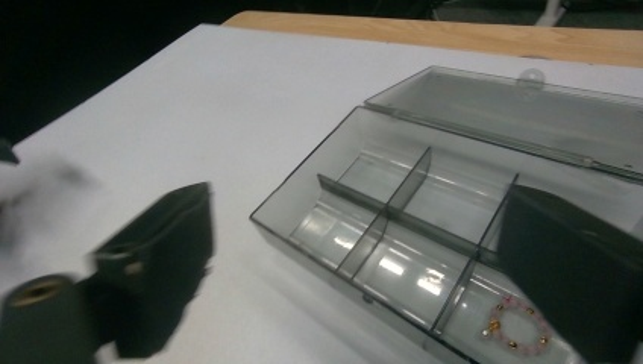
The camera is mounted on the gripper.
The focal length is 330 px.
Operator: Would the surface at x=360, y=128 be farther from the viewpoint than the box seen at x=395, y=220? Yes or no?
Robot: yes
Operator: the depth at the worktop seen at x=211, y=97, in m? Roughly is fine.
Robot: 0.42 m, roughly.
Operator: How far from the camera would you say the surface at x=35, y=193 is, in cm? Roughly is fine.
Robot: 37 cm.
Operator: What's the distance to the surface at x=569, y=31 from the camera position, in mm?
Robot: Maybe 361 mm.
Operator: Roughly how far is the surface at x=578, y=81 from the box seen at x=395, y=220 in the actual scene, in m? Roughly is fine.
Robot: Roughly 0.21 m in a straight line.
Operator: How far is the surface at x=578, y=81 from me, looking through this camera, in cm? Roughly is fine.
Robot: Its depth is about 28 cm.
